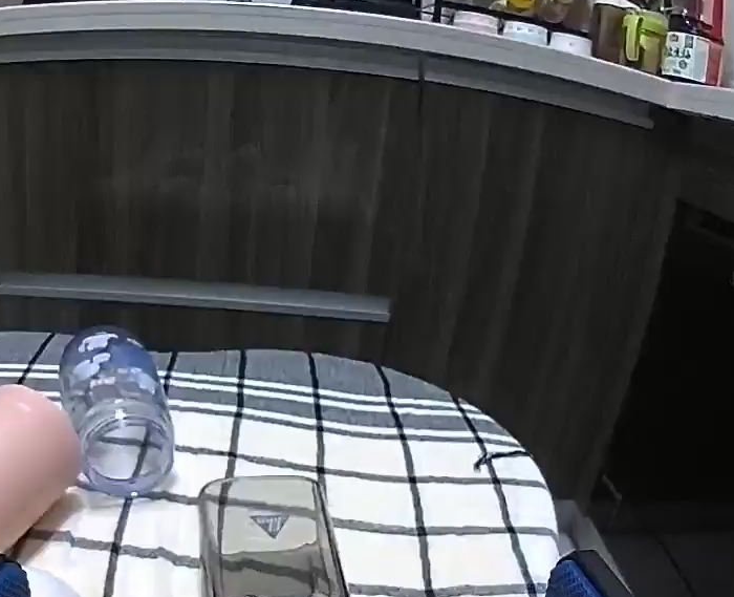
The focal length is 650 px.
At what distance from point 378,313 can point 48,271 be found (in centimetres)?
48.0

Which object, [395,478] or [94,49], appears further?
[94,49]

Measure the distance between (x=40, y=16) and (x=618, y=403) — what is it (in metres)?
1.031

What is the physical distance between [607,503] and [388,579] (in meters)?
0.800

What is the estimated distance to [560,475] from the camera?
3.455 ft

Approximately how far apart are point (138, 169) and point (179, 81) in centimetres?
13.2

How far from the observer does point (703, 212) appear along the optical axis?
811 mm

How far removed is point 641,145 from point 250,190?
22.42 inches

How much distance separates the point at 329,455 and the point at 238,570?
196mm

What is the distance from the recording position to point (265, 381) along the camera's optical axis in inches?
20.97

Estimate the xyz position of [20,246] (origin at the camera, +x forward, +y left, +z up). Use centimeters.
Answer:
(83.2, 49.1, 8.6)

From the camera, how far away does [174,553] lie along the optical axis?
32.3cm

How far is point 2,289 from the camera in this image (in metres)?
0.844

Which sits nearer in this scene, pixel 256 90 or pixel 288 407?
pixel 288 407

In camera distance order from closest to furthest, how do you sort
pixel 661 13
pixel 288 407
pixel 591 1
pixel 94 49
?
1. pixel 288 407
2. pixel 94 49
3. pixel 661 13
4. pixel 591 1

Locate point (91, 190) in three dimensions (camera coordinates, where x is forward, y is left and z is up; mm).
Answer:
(823, 371, 156)

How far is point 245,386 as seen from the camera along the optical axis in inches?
20.42

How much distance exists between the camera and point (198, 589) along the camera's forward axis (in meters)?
0.301

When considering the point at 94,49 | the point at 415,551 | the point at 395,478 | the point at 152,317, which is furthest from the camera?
the point at 152,317

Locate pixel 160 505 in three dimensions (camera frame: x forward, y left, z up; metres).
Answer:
(0.361, 0.123, -0.124)

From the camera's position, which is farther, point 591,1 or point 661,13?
point 591,1

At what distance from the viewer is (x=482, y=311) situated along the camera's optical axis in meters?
0.945

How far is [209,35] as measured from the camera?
77.2 cm
